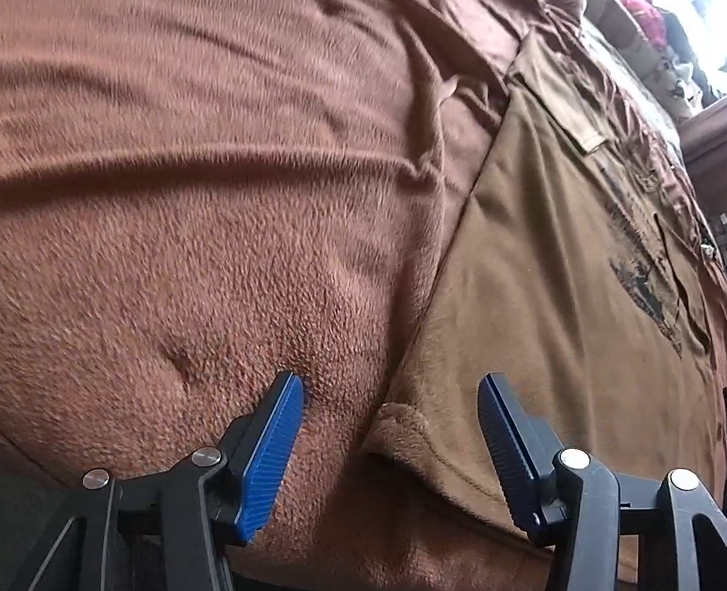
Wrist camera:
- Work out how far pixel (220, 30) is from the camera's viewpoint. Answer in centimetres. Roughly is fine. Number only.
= 15
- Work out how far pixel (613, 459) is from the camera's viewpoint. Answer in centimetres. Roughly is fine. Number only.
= 20
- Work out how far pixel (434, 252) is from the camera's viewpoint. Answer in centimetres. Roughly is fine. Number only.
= 16
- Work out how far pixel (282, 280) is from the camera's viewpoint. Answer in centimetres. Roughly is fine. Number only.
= 13
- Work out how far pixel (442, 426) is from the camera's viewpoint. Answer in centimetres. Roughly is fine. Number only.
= 13
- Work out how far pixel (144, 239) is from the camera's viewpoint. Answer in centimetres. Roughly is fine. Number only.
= 11
